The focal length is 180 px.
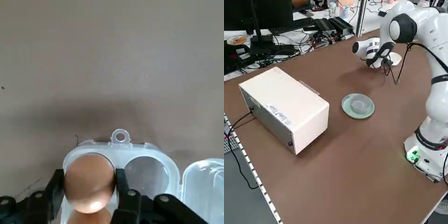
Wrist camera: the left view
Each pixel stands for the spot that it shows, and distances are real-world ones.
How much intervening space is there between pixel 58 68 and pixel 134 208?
0.459 ft

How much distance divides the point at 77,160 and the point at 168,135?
3.64 inches

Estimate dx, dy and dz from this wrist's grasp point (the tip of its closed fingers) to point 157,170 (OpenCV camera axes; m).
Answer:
(0.058, -0.003, 0.006)

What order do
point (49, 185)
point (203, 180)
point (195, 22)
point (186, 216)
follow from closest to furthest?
point (186, 216)
point (49, 185)
point (203, 180)
point (195, 22)

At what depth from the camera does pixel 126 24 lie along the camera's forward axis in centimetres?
17.1

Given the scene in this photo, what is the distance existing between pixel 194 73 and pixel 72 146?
5.50 inches

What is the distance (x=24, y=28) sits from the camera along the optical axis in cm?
17.2

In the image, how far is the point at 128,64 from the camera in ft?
0.573

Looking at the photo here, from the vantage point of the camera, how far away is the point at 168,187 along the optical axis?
154 mm

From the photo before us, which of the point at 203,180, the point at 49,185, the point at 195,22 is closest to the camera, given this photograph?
the point at 49,185

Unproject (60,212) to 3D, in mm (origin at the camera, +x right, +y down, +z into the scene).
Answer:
(-52, 100, 176)

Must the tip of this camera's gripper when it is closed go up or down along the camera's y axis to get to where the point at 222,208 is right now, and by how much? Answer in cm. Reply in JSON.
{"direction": "down", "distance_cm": 2.2}

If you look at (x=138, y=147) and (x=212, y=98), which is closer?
(x=138, y=147)

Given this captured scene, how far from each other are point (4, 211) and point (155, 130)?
5.44 inches

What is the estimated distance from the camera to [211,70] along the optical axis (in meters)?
0.174

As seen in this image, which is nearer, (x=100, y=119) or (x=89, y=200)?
(x=89, y=200)

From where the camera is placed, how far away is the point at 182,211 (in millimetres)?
92

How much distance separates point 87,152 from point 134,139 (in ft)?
0.169

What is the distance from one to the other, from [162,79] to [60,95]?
10.0 cm

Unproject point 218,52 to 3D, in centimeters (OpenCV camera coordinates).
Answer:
(9.9, -5.5, 17.3)

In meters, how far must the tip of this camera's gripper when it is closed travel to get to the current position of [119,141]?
0.039

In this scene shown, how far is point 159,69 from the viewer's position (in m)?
0.175

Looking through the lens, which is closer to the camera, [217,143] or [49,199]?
[49,199]

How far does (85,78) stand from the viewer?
176 mm

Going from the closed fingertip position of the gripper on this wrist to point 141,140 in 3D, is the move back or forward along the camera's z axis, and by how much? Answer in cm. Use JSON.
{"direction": "forward", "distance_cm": 2.7}

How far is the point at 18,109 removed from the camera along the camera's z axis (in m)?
0.180

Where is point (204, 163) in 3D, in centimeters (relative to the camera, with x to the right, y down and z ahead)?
(7.1, 4.0, 14.4)
